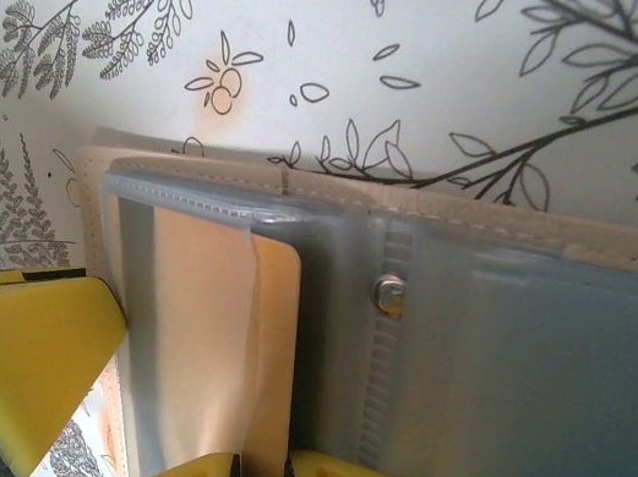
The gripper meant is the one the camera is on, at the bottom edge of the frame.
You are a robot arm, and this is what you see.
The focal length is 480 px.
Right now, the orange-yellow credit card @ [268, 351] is 2.8cm from the gripper tips.
